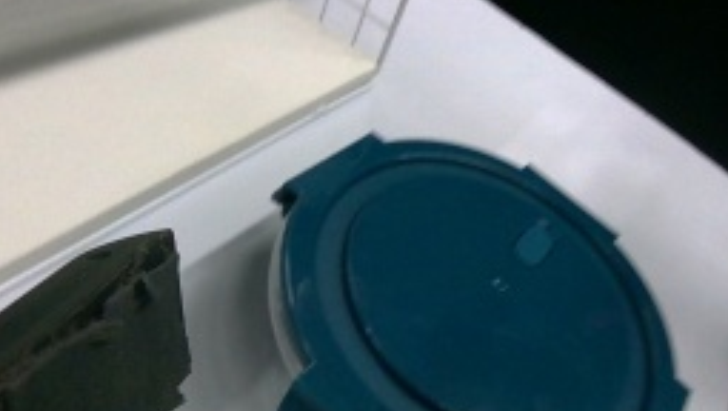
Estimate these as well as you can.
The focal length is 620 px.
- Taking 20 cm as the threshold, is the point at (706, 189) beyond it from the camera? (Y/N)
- Y
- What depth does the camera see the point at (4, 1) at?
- Roughly 30.7 cm
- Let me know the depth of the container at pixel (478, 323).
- Roughly 19.3 cm
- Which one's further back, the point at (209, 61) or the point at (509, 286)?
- The point at (209, 61)
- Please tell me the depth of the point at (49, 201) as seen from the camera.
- Roughly 24.3 cm
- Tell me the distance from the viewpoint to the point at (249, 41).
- Roughly 35.1 cm
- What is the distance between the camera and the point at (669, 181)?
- Roughly 43.3 cm
